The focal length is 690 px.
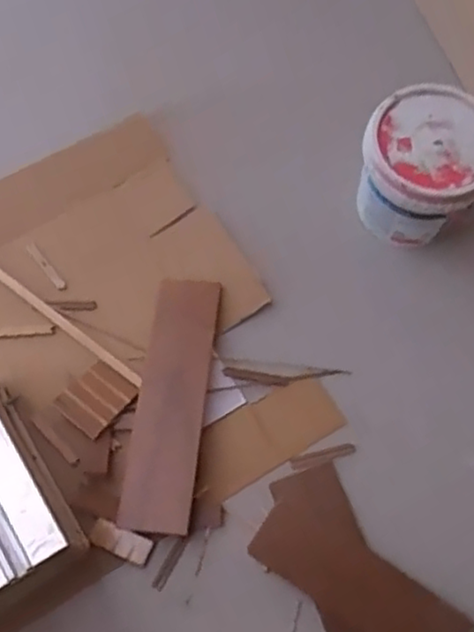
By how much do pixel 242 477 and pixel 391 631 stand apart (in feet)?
1.23

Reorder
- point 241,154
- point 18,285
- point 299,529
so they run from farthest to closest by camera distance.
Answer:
point 241,154 → point 18,285 → point 299,529

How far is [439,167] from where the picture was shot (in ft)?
4.30

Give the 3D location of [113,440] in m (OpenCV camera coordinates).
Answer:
(-0.236, 0.239, 1.325)

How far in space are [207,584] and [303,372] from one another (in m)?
0.44

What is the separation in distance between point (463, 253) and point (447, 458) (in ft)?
1.57

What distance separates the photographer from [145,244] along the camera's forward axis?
1523 mm

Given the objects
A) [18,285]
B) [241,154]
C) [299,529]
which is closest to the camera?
[299,529]

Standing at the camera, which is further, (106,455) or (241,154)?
(241,154)

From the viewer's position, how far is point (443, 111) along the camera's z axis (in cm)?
134.0

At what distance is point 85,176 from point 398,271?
73.7 cm

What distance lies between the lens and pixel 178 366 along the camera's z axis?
1.38 m

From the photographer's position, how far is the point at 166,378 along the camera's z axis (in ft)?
4.48

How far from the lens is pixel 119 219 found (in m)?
1.55

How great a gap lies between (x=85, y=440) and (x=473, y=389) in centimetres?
91.9

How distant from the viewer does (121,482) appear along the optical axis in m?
1.29

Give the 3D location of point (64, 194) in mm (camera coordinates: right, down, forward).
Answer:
(-385, -272, 1556)

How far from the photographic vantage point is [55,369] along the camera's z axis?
1366mm

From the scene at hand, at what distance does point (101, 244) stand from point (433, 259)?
74.9 centimetres

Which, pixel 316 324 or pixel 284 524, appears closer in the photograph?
pixel 284 524

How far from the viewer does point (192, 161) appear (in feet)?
5.21

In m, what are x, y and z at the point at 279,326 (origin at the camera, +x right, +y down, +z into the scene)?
(0.091, 0.022, 1.486)
